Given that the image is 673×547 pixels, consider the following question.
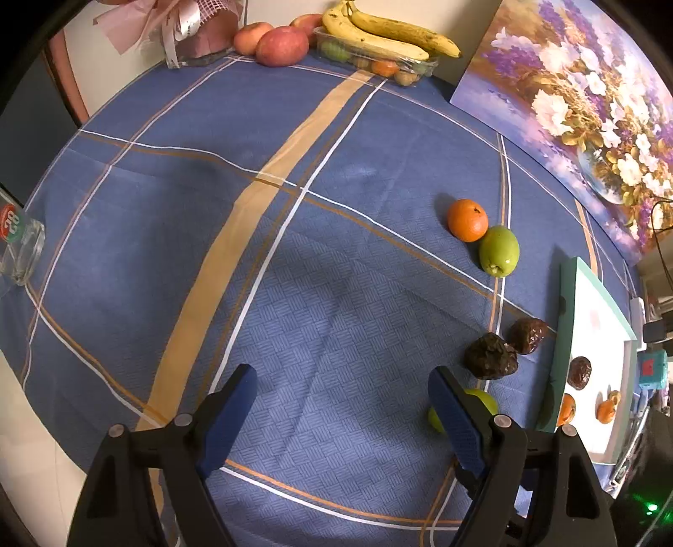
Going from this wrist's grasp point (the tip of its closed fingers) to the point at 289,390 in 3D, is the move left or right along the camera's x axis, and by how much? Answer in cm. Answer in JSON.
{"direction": "left", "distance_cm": 3.2}

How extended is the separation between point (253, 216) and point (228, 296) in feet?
0.209

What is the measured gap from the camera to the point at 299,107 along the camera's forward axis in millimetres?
226

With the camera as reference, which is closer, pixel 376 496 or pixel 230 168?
pixel 376 496

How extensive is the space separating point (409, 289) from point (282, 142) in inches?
6.93

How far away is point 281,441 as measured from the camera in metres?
0.147

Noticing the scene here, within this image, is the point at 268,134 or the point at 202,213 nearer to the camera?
the point at 202,213

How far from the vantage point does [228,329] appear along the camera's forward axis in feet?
0.526

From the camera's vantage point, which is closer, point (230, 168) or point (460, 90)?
point (230, 168)

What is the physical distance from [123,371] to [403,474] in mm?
220

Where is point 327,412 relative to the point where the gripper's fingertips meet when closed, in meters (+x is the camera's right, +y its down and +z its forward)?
(-0.008, 0.042, 0.026)

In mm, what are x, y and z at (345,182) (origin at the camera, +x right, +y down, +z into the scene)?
(5, -96, 205)

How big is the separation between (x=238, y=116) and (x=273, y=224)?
15.1cm

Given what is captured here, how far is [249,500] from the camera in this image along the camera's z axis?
12.9 cm

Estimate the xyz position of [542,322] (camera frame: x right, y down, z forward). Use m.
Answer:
(0.184, 0.025, 0.181)

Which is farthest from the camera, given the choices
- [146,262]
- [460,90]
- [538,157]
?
[538,157]

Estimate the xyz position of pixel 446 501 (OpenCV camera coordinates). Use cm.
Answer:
(8.8, 16.9, 14.8)

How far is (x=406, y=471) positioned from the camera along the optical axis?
153 mm

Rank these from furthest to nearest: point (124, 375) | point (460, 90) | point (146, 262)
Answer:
1. point (460, 90)
2. point (146, 262)
3. point (124, 375)

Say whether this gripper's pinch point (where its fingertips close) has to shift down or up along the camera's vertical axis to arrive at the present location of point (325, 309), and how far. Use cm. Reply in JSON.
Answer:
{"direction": "up", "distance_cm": 2.5}

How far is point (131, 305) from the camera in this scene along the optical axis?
0.149 m

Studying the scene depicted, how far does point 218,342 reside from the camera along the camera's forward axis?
15.7 centimetres

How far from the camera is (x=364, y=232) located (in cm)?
19.5

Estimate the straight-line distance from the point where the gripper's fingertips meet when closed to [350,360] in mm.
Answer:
40

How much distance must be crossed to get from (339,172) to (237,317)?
0.481 ft

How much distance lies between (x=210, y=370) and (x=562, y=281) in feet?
1.203

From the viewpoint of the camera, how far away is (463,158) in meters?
0.244
